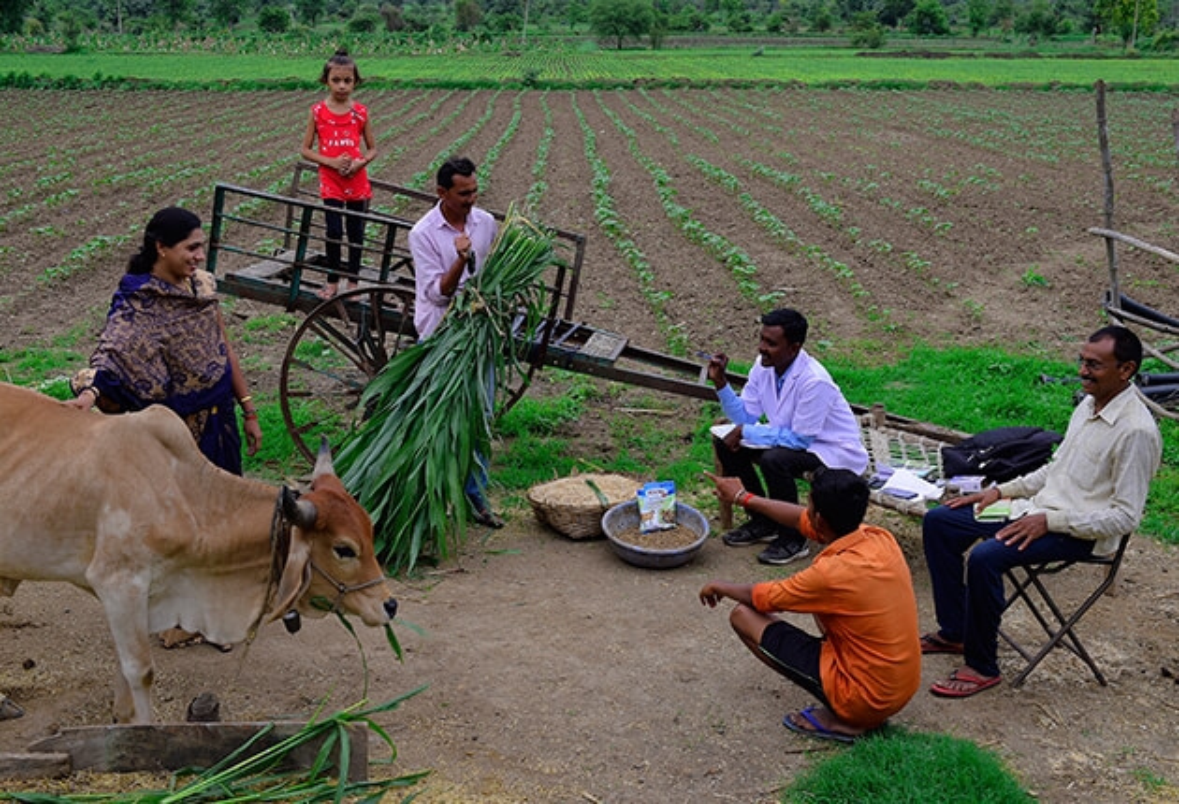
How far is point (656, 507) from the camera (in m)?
6.391
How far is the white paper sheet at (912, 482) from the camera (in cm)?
609.0
